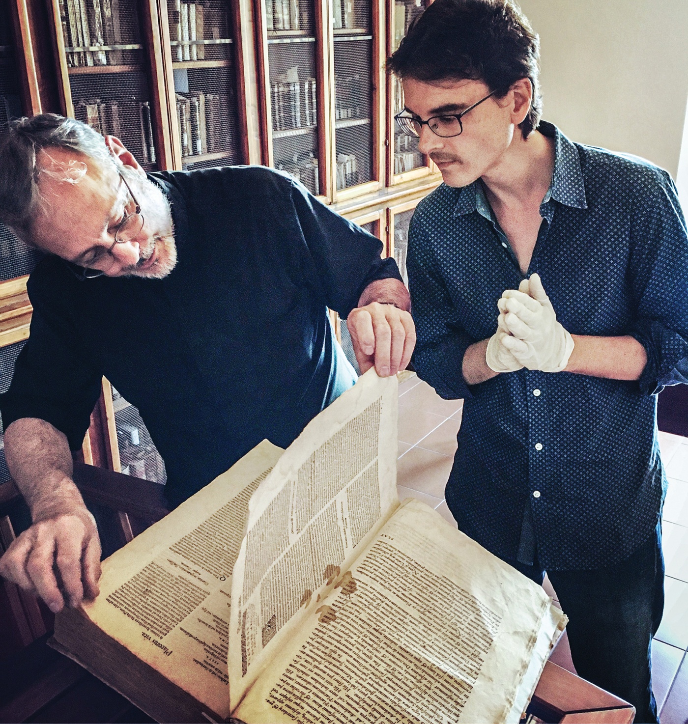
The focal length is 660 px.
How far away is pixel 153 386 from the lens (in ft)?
4.10

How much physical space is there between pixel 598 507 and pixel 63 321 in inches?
40.0

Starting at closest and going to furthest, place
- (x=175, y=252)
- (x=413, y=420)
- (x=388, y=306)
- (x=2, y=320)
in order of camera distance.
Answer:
(x=388, y=306) → (x=175, y=252) → (x=2, y=320) → (x=413, y=420)

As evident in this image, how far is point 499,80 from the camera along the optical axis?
3.45 ft

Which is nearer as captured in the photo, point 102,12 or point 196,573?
point 196,573

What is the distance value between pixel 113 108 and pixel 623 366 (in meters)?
1.81

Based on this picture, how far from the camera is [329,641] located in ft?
2.33

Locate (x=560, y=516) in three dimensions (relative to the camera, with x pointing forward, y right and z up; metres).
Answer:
(1.17, 0.38, -0.27)

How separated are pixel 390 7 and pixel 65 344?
2632mm

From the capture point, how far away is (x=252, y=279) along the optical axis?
1.31m

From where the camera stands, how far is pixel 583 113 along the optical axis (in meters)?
3.95

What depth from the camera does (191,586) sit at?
0.80m

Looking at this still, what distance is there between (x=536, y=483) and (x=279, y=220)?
70cm

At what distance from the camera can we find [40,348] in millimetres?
1191

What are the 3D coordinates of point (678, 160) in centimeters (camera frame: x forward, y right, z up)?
(375, 189, 114)

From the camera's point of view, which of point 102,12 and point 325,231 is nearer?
point 325,231

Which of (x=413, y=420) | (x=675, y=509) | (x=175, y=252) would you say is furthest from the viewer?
(x=413, y=420)

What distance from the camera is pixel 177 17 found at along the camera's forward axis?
7.51 feet

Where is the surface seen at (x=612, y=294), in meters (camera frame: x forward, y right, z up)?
(1.09, 0.44, 0.11)

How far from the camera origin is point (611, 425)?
3.72ft

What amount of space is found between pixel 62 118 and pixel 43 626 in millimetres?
839

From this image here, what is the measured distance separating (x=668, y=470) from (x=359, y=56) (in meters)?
2.34

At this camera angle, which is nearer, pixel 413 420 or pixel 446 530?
pixel 446 530
